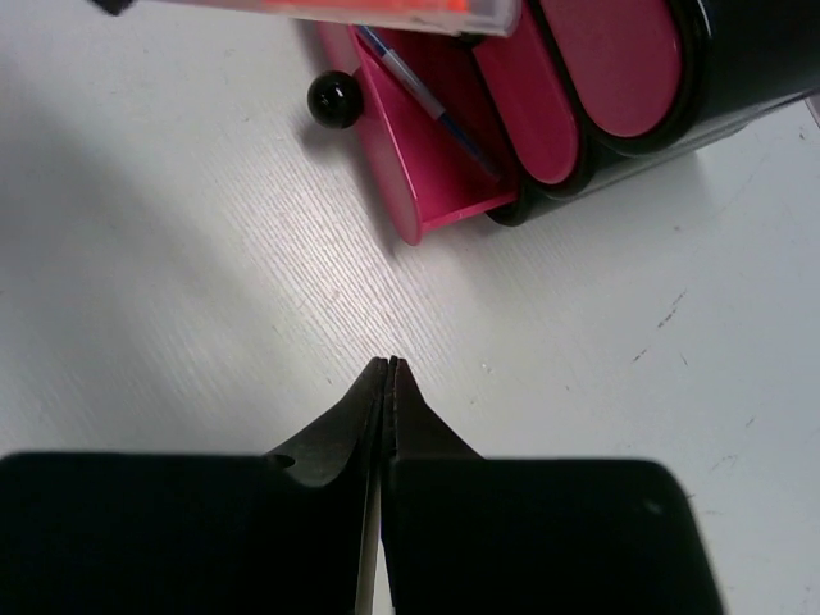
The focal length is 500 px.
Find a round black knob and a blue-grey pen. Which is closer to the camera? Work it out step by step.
Round black knob: at (335, 95), depth: about 26.6 cm
Blue-grey pen: at (391, 60), depth: about 29.6 cm
Depths: 26.6 < 29.6
Closer: round black knob
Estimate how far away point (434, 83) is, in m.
0.309
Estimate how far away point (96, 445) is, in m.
0.262
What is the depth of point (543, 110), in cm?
23.0
